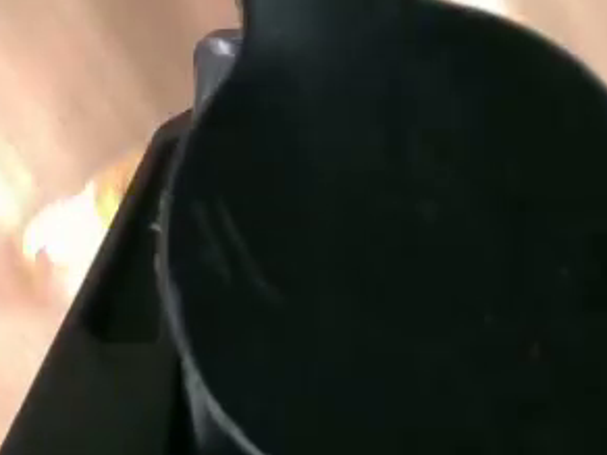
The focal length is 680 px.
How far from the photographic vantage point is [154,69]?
0.545m

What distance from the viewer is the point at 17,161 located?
0.453 meters

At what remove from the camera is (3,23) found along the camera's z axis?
18.26 inches

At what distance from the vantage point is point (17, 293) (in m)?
0.438

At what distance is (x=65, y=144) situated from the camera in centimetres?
48.0

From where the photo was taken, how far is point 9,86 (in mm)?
459

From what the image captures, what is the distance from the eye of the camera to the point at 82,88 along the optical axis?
1.631 ft

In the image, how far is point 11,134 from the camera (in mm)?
453
